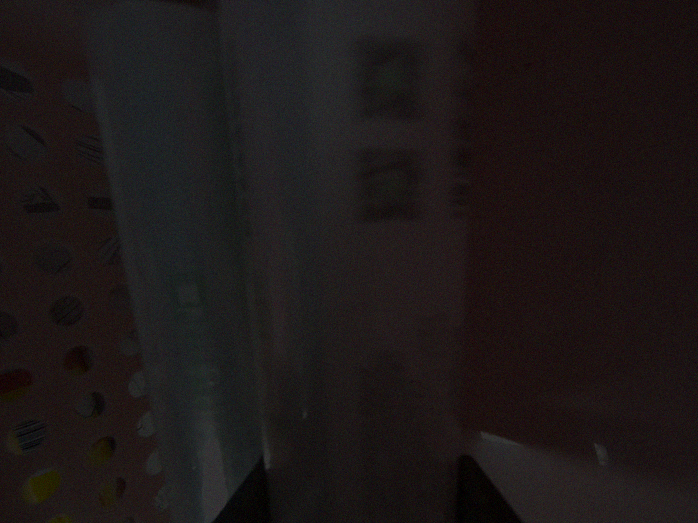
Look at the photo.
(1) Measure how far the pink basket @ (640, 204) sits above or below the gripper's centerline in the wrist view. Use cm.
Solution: Relative to where the jaws point in the wrist view, the pink basket @ (640, 204) is 6.9 centimeters up.
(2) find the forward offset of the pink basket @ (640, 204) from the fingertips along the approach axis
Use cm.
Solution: Only counting the approach direction, the pink basket @ (640, 204) is forward of the fingertip plane by 1.8 centimeters.
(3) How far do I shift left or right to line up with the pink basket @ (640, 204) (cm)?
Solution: I need to move sideways to line up with the pink basket @ (640, 204), and the move is 6.6 centimeters right.
